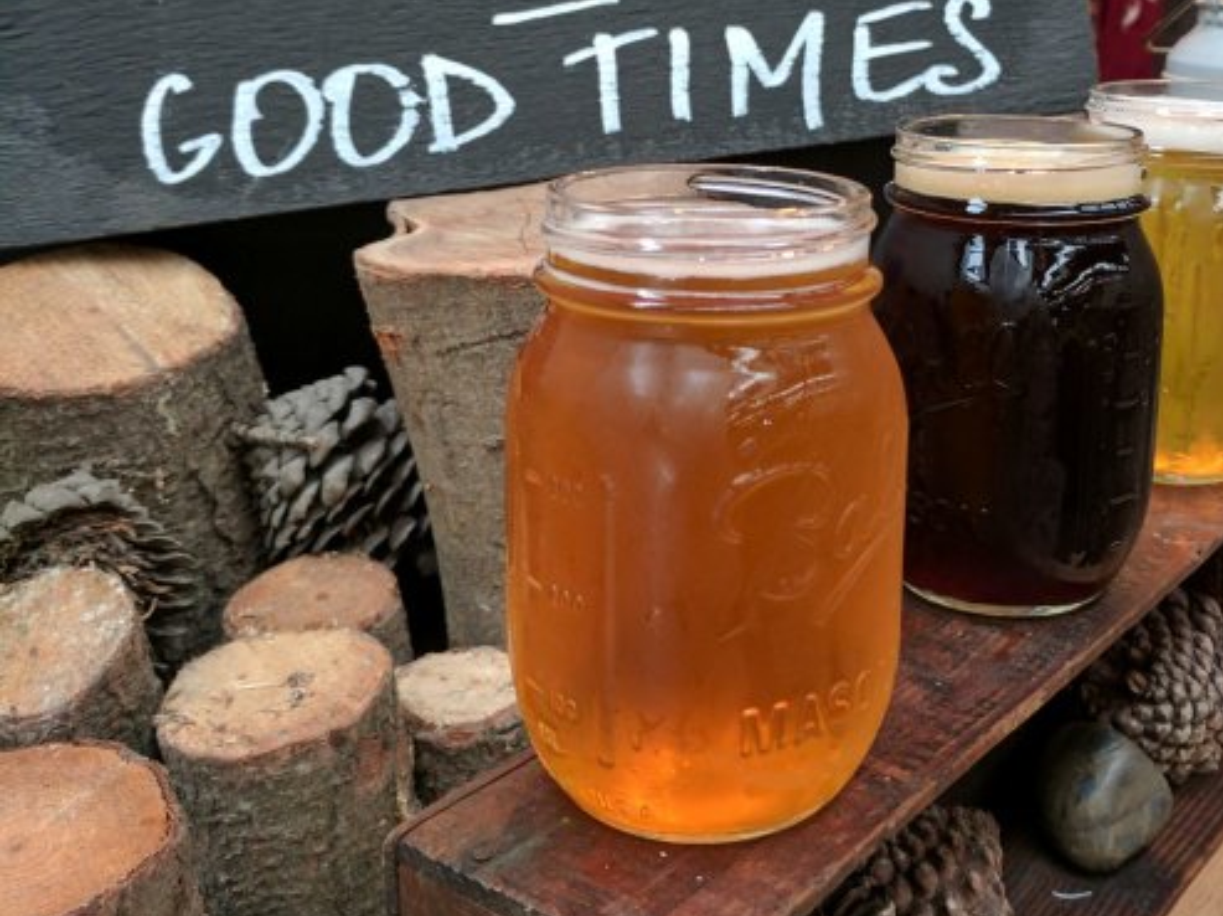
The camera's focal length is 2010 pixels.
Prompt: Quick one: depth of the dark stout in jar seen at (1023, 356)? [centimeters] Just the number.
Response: 50.4

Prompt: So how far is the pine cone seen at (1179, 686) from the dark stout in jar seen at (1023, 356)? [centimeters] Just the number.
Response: 18.4

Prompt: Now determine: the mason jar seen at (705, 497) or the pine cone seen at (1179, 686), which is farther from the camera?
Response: pine cone

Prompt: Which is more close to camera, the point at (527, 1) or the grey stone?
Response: grey stone

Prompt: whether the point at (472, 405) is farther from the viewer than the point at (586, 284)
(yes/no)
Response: yes

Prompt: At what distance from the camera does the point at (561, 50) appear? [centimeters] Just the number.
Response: 77.2

